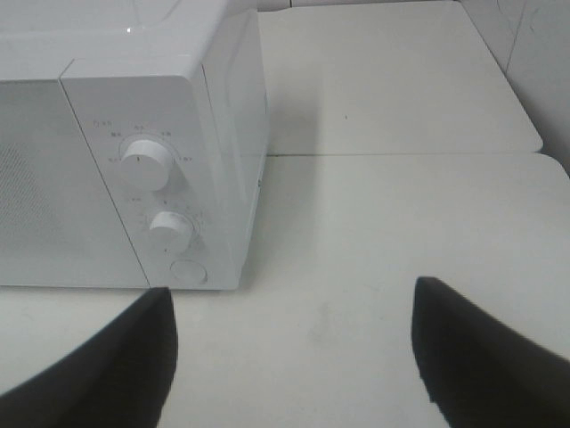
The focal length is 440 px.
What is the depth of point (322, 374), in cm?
39.4
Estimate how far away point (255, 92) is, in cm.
52.1
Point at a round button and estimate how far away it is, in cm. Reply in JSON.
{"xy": [147, 162], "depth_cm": 33.1}
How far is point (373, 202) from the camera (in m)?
0.56
